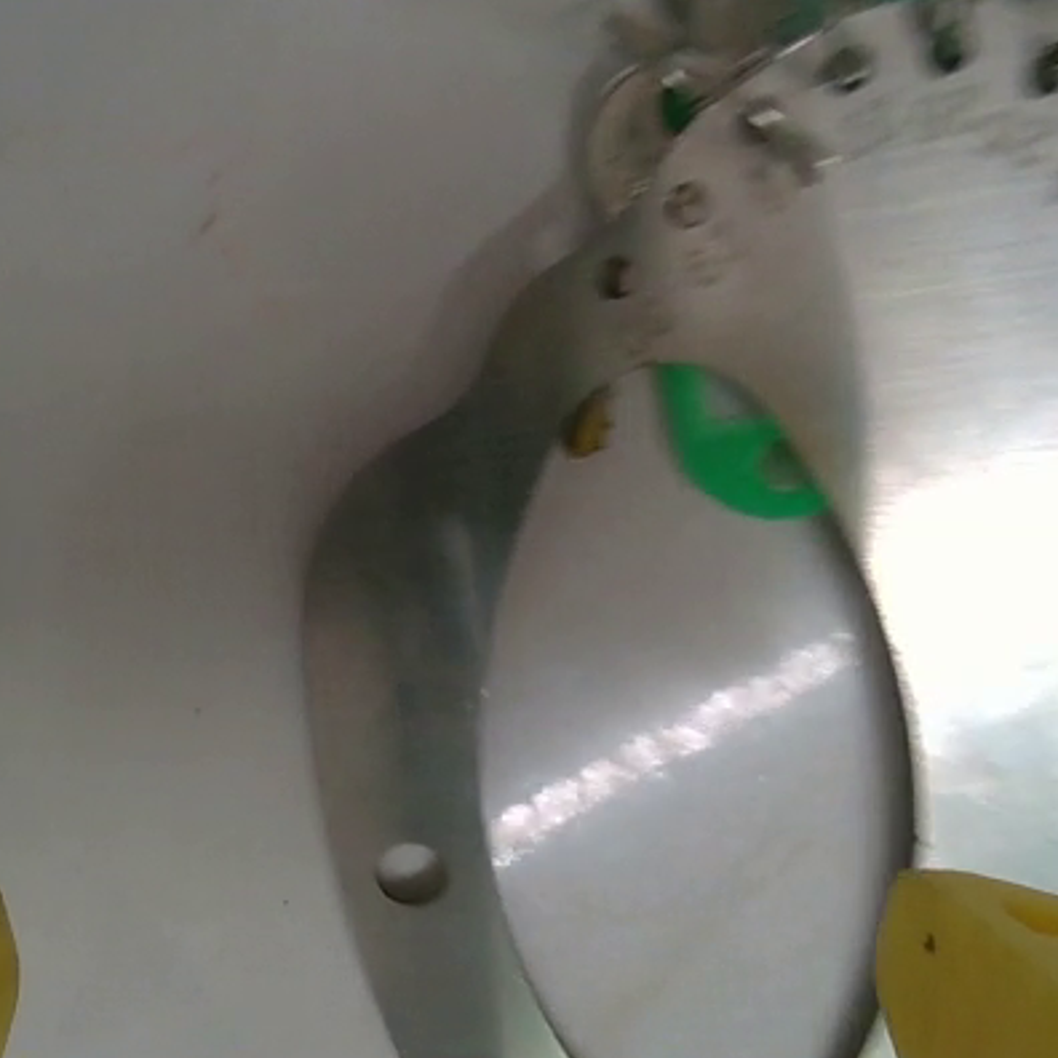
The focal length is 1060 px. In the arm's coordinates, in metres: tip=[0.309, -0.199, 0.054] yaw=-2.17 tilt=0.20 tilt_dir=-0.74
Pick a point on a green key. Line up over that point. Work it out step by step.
Green key: pixel (736, 444)
Spot straight below the gripper: (436, 751)
Gap right in the picture ≈ 0.034 m
Gap up in the picture ≈ 0.037 m
Picture right, in the arm's axes = (cos(yaw), sin(yaw)) = (cos(-2.17), sin(-2.17)) = (-0.564, -0.826)
Picture up, in the arm's axes = (-sin(yaw), cos(yaw)) = (0.826, -0.564)
Move = gap right × picture right + gap up × picture up = 0.034 × (-0.564, -0.826) + 0.037 × (0.826, -0.564) = (0.011, -0.049) m
Goal = tip + move = (0.309, -0.199) + (0.011, -0.049) = (0.320, -0.248) m
Distance to move = √(0.011² + (-0.049)²) = 0.050 m
Lined up before moving (within 0.02 m)? 0.050 ≥ 0.02, so no
